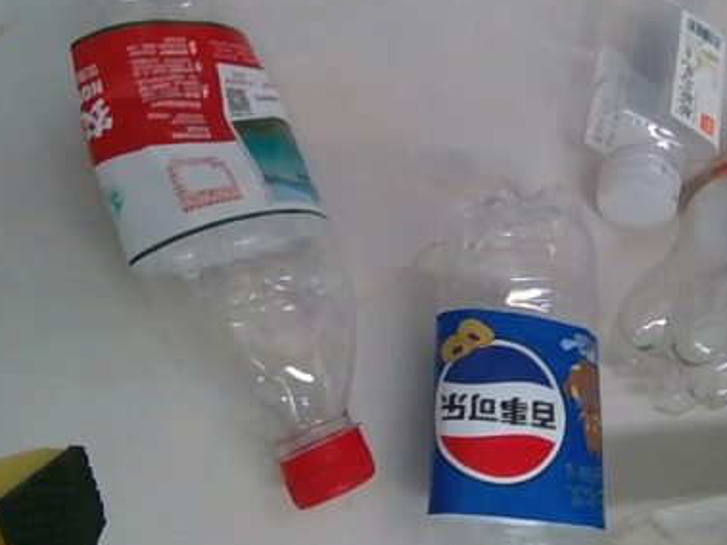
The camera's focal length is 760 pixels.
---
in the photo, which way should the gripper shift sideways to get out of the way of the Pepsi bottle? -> Left.
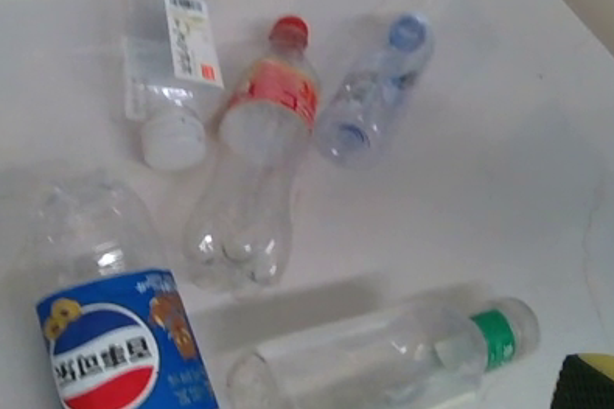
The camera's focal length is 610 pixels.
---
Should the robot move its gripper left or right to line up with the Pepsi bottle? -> Left.
